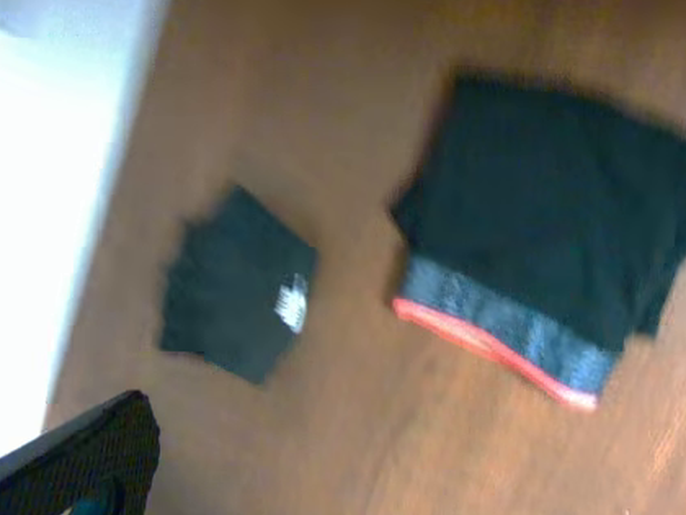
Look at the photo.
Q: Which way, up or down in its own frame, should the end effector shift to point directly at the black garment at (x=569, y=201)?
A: Down
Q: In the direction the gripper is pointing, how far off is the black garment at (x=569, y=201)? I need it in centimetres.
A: 29.5 centimetres
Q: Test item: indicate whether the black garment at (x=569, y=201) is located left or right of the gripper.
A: Right
